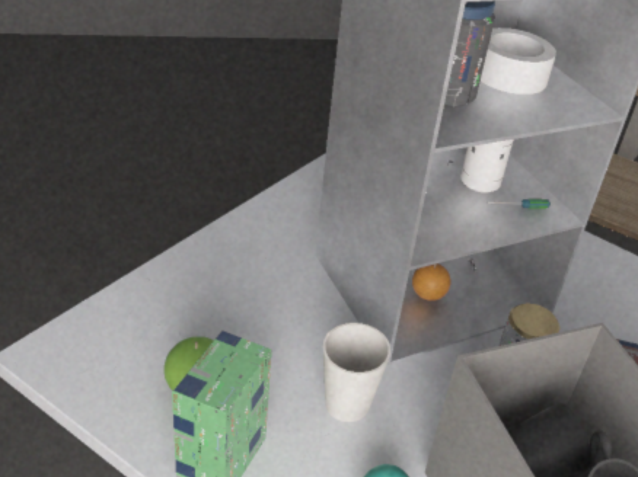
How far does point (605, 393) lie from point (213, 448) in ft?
1.52

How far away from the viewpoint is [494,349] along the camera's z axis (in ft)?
2.70

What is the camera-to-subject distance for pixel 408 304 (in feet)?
3.87

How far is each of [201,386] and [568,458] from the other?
41.0 cm

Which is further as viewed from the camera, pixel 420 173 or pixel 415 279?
pixel 415 279

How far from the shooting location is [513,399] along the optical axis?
0.90 meters

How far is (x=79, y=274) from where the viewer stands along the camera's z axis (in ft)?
8.07

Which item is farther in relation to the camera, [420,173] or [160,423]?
[160,423]

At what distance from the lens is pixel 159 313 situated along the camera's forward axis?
113.5cm

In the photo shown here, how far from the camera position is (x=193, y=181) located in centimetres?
289.8

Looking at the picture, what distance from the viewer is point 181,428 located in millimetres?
849

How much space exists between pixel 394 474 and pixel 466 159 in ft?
1.56

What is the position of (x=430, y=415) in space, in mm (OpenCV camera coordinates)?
(155, 244, 1020)

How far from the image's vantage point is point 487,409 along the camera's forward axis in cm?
76.2

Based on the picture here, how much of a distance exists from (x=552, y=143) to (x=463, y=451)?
1.679 feet

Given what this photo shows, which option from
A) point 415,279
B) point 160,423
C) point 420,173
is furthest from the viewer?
point 415,279

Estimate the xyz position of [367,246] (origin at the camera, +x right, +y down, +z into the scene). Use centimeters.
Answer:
(7.1, 1.2, 106.1)
